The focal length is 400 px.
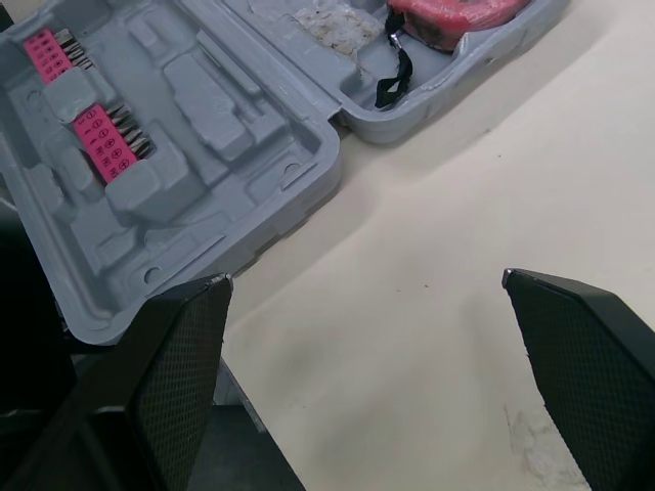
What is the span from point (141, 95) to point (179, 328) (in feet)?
0.55

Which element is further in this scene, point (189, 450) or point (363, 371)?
point (363, 371)

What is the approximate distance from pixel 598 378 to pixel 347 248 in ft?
0.32

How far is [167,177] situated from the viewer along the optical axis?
164 mm

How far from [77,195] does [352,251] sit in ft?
0.41

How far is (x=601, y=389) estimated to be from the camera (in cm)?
6.7

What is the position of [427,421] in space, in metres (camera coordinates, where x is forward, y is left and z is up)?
(0.126, -0.030, -0.055)

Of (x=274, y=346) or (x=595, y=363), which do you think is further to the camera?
(x=274, y=346)

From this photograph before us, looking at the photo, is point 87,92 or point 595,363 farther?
point 87,92

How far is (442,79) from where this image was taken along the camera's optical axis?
149 millimetres

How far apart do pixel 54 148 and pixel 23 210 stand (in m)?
0.04

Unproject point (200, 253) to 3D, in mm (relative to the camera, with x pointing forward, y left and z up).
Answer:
(143, 46, -3)

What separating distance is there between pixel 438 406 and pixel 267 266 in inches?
3.09

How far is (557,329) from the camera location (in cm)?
7.9

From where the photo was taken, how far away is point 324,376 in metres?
0.14

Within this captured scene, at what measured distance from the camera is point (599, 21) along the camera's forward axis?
0.17 meters

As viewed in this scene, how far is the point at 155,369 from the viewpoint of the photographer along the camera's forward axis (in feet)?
0.20

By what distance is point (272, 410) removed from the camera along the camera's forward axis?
0.14 metres

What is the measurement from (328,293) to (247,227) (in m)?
0.04

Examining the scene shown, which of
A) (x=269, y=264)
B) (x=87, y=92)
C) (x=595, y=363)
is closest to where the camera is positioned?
(x=595, y=363)

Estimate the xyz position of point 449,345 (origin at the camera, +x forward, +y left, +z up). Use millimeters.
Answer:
(133, -39, -33)

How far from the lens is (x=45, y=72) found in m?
0.20

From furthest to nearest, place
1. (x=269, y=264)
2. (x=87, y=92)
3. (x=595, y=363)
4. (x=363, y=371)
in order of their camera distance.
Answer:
(x=87, y=92)
(x=269, y=264)
(x=363, y=371)
(x=595, y=363)
